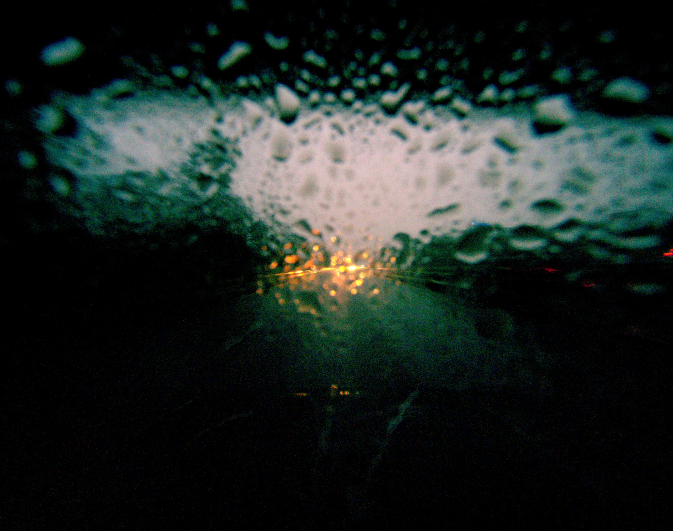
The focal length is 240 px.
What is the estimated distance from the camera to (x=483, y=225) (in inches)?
2424

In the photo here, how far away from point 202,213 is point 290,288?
38.8 ft

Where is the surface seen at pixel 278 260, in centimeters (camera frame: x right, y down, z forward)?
(-1207, -92, 4991)

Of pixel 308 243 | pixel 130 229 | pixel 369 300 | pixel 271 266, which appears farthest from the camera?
pixel 308 243

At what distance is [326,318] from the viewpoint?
25.3ft

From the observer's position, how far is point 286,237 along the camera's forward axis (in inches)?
1990

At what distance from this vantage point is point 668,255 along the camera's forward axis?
47.0 metres

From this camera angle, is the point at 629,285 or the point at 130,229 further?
the point at 130,229

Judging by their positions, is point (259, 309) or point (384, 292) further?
point (384, 292)

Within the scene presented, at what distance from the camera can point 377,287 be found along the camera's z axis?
17.9m

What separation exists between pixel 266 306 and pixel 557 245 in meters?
64.6

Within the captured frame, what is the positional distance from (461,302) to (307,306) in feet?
21.6

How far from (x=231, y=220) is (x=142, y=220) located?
137ft

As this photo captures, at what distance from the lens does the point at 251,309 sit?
10.2 metres

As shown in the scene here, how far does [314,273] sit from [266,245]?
15.8 meters

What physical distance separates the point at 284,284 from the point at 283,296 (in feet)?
36.1

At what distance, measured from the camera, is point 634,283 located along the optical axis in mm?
5026

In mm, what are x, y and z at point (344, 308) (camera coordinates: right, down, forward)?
(309, 1671, 9313)

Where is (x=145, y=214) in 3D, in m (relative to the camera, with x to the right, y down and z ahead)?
(-34.32, -9.10, 43.33)

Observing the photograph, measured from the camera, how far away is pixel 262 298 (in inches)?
561

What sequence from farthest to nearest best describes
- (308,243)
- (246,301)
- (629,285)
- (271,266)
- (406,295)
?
(308,243), (271,266), (246,301), (406,295), (629,285)

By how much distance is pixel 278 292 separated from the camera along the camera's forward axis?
1688 centimetres

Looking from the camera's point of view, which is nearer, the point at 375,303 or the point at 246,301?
the point at 375,303
